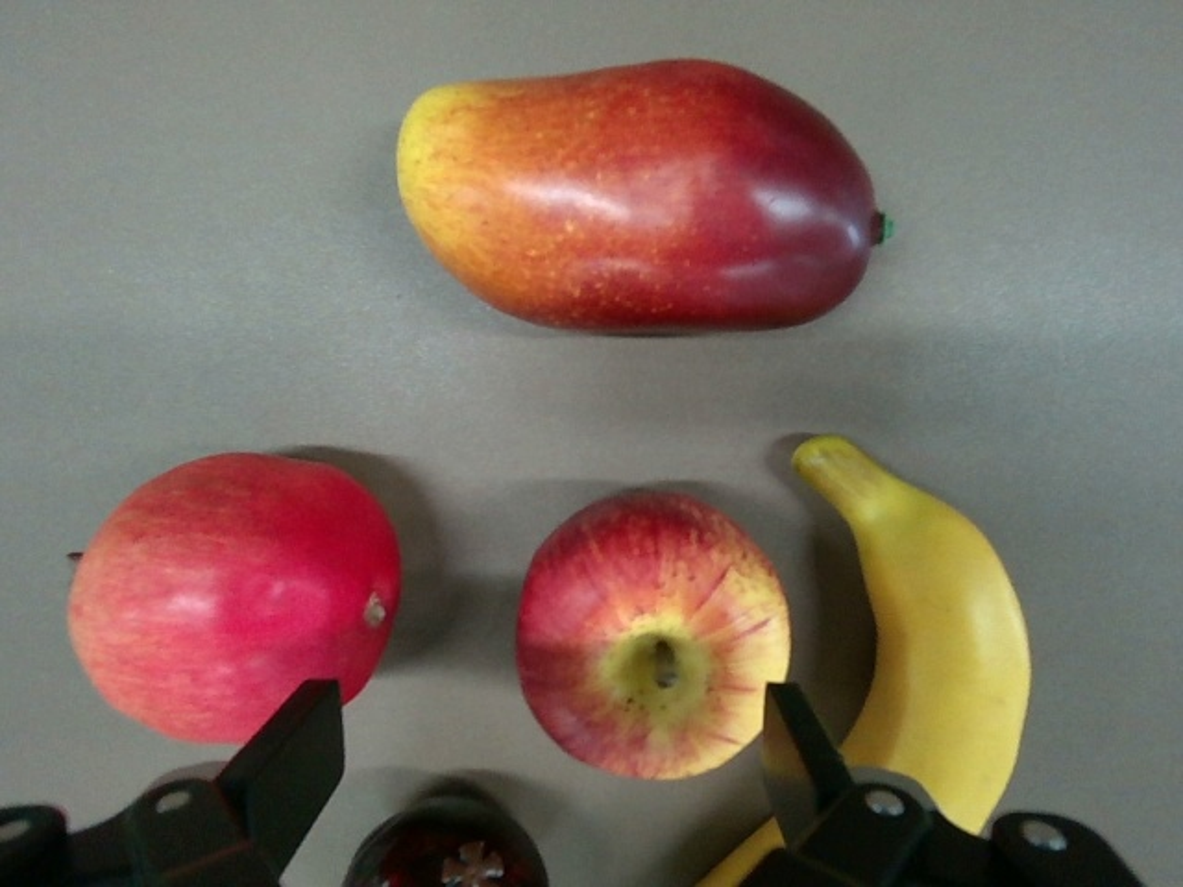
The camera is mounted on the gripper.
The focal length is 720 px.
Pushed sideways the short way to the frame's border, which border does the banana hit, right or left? Right.
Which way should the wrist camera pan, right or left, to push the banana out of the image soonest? Left.
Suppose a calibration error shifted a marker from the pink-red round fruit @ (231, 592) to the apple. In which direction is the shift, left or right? Right.
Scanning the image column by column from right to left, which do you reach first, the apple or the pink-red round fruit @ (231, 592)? The apple.
